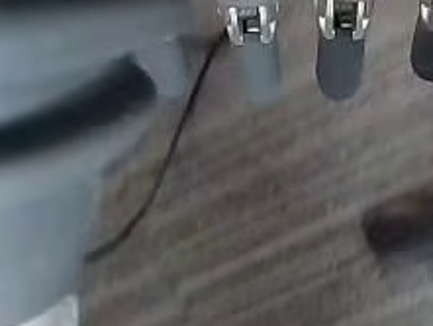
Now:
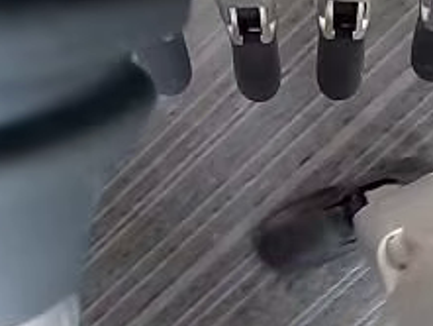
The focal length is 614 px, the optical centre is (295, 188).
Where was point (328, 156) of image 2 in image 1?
out of view
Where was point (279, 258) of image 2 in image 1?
[383, 244]
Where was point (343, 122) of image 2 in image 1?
out of view
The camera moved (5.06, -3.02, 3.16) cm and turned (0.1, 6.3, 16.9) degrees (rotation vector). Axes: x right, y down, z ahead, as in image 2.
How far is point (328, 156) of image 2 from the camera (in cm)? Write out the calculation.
Same point in image 1: out of view, so can't triangulate
Depth by eye: about 59.5 cm
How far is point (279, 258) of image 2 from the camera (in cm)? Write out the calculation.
Same point in image 1: (383, 244)
Lens distortion: small
With the camera's turn undone = (383, 244) rotated by (-0.1, -6.3, -16.9) degrees = (328, 227)
Parallax in x = 328 - 279 = 49 px
Pixels from centre = 328 - 295 = 33 px
Depth = (focal length * move right - pixels from centre * move ahead) / parallax = (614 * 5.06 - 33 * 3.16) / 49 = (3106.84 - 104.28) / 49 = 3002.56 / 49 = 61.3 cm
